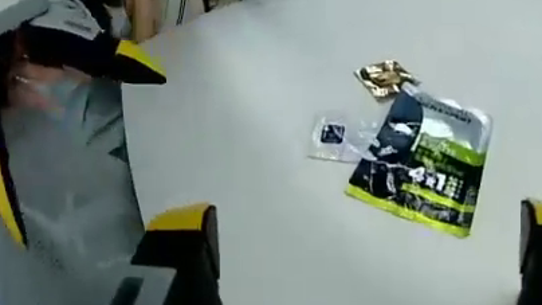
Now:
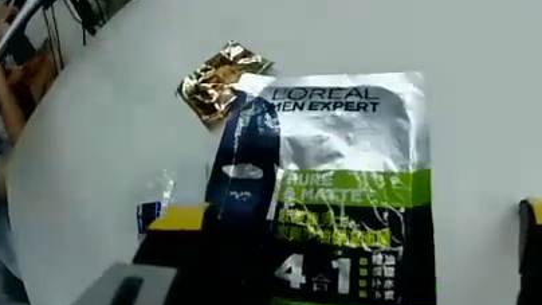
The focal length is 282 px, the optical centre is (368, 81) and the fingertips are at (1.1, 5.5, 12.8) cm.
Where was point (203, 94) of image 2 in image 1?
[376, 82]
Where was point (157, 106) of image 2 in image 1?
[331, 75]
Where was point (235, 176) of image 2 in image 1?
[396, 128]
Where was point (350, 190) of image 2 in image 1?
[450, 150]
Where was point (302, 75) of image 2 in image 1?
[435, 94]
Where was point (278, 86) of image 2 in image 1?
[423, 95]
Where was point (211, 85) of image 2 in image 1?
[381, 79]
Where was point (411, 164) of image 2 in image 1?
[478, 149]
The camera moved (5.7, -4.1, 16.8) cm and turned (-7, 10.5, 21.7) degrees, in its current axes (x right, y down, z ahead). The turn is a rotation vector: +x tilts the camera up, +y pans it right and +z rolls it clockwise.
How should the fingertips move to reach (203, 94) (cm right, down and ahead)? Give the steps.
Same point in image 1: (376, 82)
Lens distortion: too large to triangulate
Depth by eye ≈ 17.8 cm
Right of the camera ≈ -11.9 cm
Down from the camera ≈ 1.0 cm
Offset = (right, down, depth) - fingertips = (-11.9, 1.0, 17.8) - (1.1, 5.5, 12.8) = (-13.0, -4.5, 5.0) cm
Between the fingers? no
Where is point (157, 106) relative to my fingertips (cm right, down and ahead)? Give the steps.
Same point in image 1: (331, 75)
Lens distortion: too large to triangulate
Depth by eye ≈ 17.4 cm
Right of the camera ≈ -16.4 cm
Down from the camera ≈ 2.0 cm
Offset = (right, down, depth) - fingertips = (-16.4, 2.0, 17.4) - (1.1, 5.5, 12.8) = (-17.5, -3.5, 4.6) cm
Between the fingers? no
